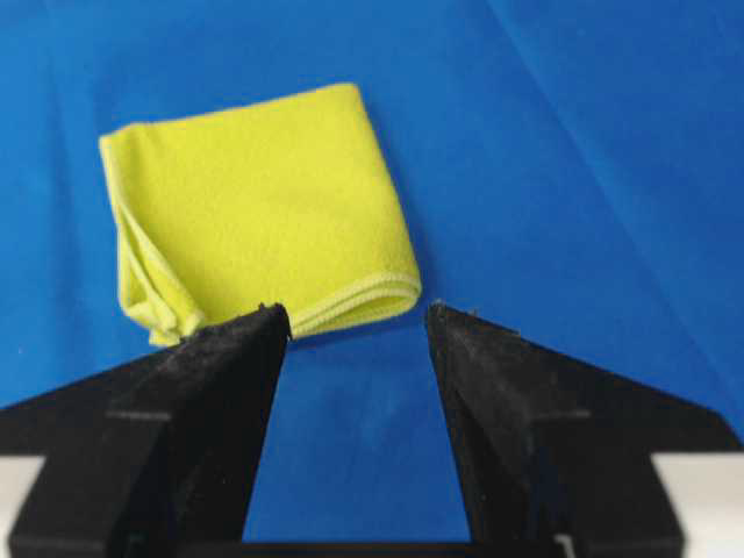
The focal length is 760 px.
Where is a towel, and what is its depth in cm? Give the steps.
Pixel: (256, 204)
Opposite edges: (117, 250), (398, 195)
Size in the image = √((398 - 117)² + (250 - 195)²) = 286 px
True size ≈ 13.8 cm
Depth = focal length · true size / size in the image = 760 · 13.8 / 286 = 36.7 cm
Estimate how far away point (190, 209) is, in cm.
37.5
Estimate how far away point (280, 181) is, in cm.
38.4
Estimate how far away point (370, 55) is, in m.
0.45
